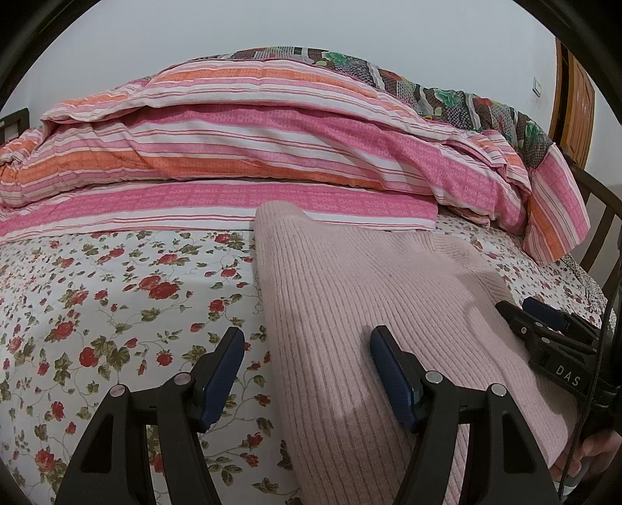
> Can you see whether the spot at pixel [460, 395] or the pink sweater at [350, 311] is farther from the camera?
the pink sweater at [350, 311]
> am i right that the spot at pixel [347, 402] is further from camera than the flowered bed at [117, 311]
no
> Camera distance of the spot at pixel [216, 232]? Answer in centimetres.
25.3 centimetres
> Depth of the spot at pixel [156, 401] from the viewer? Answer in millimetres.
62 millimetres
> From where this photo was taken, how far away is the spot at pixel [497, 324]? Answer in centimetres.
13.3 centimetres
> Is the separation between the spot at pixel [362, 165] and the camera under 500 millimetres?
yes
